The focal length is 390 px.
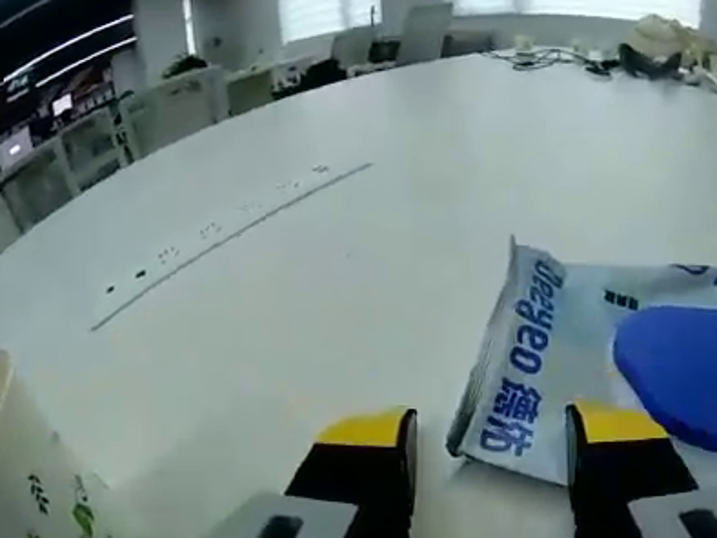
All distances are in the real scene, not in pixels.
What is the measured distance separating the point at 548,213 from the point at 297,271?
0.17m

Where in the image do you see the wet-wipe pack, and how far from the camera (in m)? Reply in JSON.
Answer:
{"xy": [699, 377], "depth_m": 0.094}

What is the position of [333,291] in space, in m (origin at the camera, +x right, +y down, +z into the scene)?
(-0.014, 0.012, 0.212)

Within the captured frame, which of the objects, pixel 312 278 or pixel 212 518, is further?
pixel 312 278

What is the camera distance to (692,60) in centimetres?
78.8

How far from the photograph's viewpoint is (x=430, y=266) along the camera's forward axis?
212 mm

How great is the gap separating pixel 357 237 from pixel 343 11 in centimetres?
363.3

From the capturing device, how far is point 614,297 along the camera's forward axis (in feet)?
0.46

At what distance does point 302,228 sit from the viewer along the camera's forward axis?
0.28 meters

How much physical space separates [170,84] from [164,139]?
24.2 cm

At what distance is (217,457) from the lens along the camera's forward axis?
140 millimetres

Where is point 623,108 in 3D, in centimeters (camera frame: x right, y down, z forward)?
(37.6, -24.3, 43.3)

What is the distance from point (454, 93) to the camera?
597mm

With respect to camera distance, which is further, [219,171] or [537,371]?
[219,171]

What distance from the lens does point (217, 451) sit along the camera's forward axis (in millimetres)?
142

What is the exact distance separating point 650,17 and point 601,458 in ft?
5.20

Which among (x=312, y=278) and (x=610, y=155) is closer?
(x=312, y=278)

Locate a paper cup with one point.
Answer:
(17, 498)

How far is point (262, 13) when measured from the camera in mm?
3904
